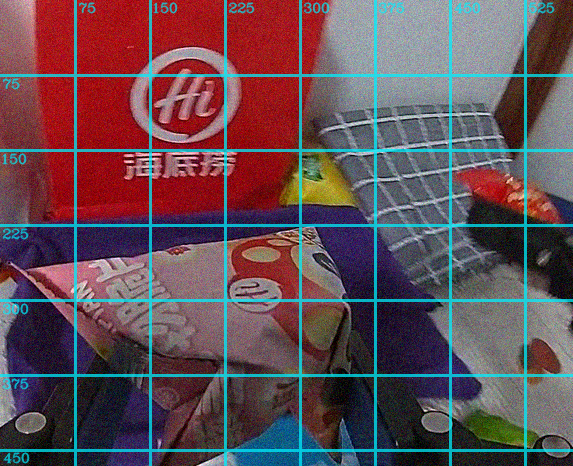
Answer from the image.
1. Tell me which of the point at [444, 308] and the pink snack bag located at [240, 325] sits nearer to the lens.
The pink snack bag located at [240, 325].
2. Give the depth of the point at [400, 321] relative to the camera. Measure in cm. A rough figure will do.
37 cm.
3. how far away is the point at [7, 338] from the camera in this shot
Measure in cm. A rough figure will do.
23 cm.
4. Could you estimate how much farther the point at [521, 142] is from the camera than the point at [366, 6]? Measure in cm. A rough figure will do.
23 cm.
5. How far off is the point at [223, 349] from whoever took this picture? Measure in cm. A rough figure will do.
8 cm.
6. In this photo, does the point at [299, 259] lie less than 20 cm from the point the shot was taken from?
Yes.
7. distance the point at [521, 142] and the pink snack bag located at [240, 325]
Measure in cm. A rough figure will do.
75 cm.
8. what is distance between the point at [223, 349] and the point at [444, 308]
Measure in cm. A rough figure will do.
40 cm.
